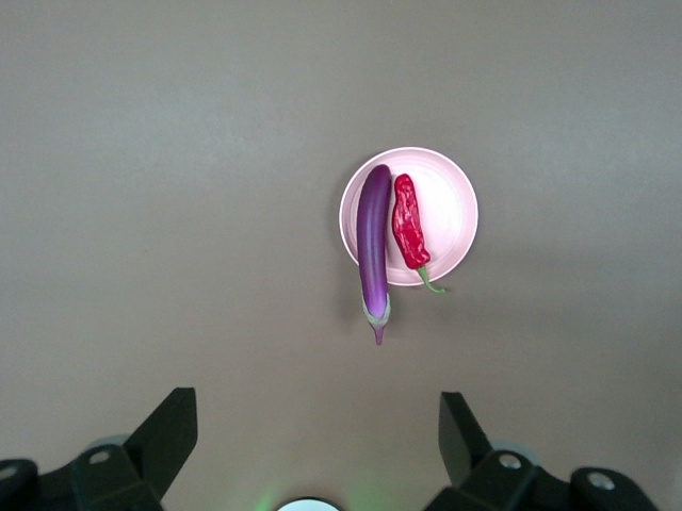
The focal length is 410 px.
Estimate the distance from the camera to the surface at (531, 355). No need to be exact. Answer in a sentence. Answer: In camera coordinates, the surface at (531, 355) has a depth of 66 cm.
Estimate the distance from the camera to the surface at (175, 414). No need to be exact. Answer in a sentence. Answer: In camera coordinates, the surface at (175, 414) has a depth of 13 cm.
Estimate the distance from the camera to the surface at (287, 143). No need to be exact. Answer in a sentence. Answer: In camera coordinates, the surface at (287, 143) has a depth of 60 cm.
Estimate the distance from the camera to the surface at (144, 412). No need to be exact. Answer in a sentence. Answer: In camera coordinates, the surface at (144, 412) has a depth of 67 cm.
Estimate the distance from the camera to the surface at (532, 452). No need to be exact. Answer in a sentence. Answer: In camera coordinates, the surface at (532, 452) has a depth of 69 cm.
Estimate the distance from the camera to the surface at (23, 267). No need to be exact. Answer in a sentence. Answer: In camera coordinates, the surface at (23, 267) has a depth of 63 cm.
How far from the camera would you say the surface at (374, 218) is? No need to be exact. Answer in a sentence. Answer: The depth of the surface at (374, 218) is 56 cm.
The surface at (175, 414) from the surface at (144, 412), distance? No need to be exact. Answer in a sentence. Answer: Measured point to point, the surface at (175, 414) and the surface at (144, 412) are 64 cm apart.
